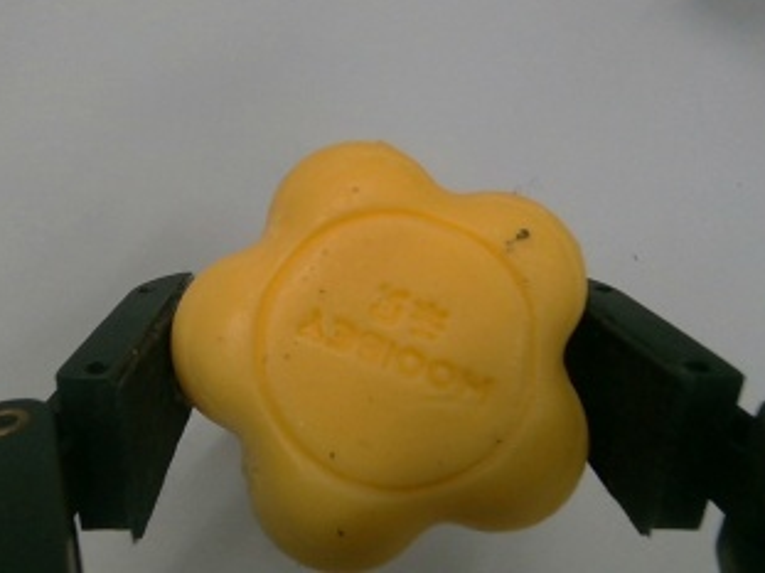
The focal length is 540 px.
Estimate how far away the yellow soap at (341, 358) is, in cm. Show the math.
Real span ~ 5.6 cm
Opposite edges: (191, 399), (583, 294)
Span in pixels = sqrt((583 - 191)**2 + (399 - 294)**2) = 406 px
Distance = focal length * real span / span in pixels = 540 * 5.6 / 406 = 7.4 cm
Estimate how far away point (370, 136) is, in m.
0.17
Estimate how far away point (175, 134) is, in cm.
17.3
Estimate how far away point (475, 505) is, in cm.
7.0
